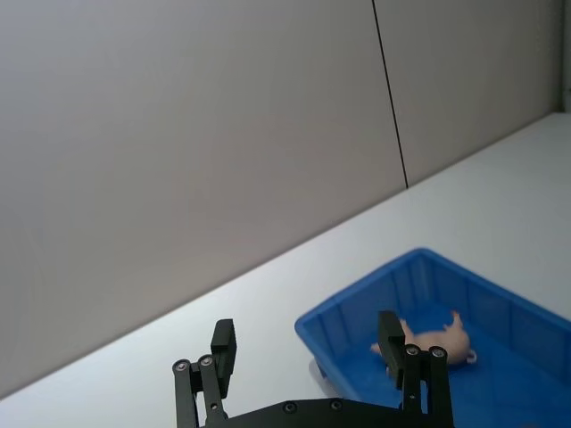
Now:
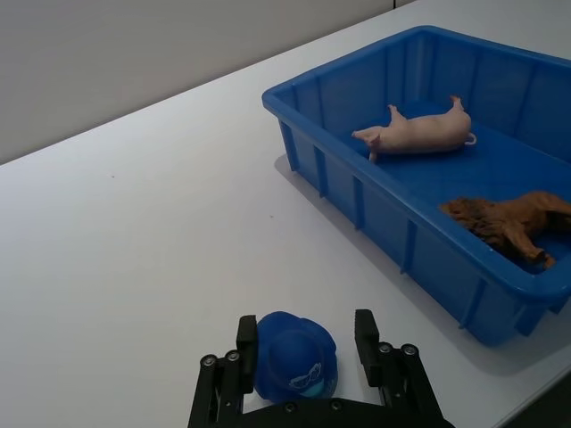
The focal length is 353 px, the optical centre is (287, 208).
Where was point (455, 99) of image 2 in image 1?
[455, 314]
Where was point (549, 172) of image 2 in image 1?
[546, 395]
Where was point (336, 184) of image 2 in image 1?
hidden
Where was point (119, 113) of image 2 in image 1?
[182, 301]
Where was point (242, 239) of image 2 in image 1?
out of view
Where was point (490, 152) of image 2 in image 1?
[492, 366]
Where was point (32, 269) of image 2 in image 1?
out of view
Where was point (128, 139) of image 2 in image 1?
[189, 332]
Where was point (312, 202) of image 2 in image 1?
hidden
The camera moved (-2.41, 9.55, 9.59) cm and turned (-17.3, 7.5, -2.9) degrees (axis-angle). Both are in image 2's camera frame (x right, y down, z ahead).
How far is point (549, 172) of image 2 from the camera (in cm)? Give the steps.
In image 1: (546, 395)
Lens distortion: small
With the camera's turn undone = (546, 395) rotated by (17.3, -7.5, 2.9) degrees = (454, 275)
Disparity in y = 275 - 172 = 103 px
Pixels from centre = 275 - 208 = 67 px
Depth = (focal length × move down - pixels from centre × move ahead) / disparity = (353 × 9.55 - 67 × 9.59) / 103 = (3371.15 - 642.53) / 103 = 2728.62 / 103 = 26.5 cm
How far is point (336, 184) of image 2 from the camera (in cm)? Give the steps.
In image 1: hidden, so can't triangulate
Depth by eye ≈ 25.0 cm
